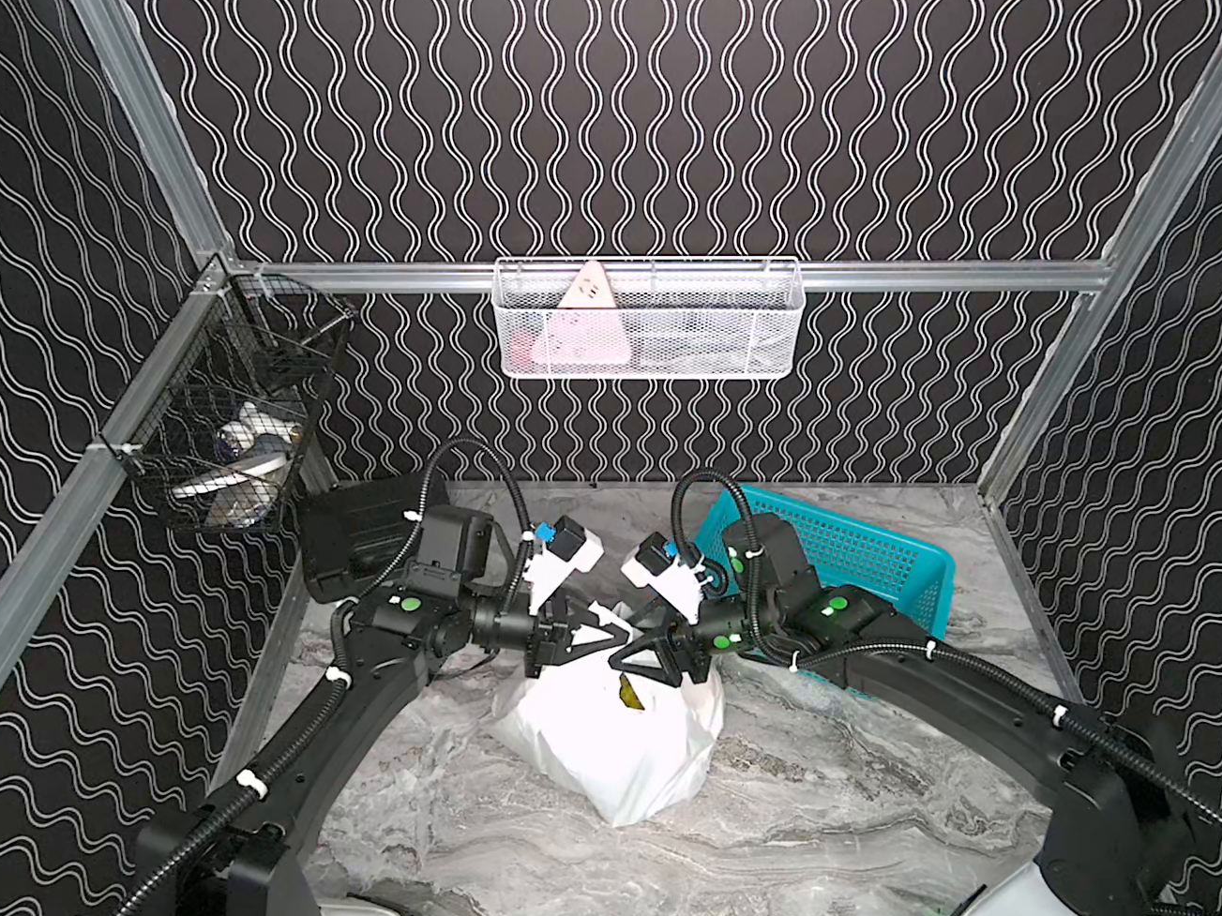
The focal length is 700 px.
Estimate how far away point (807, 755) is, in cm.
92.3
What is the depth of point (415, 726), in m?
0.950
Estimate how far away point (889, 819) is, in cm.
87.3
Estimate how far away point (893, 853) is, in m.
0.849
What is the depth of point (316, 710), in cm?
49.5
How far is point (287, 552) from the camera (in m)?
1.149
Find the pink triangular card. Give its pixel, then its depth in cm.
(586, 326), 90.5 cm
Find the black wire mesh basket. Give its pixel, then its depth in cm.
(219, 431), 85.8 cm
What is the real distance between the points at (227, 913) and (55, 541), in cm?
43.0
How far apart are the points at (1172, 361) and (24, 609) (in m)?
1.242
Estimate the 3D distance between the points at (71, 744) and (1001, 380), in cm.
130.4
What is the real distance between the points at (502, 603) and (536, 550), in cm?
6.1
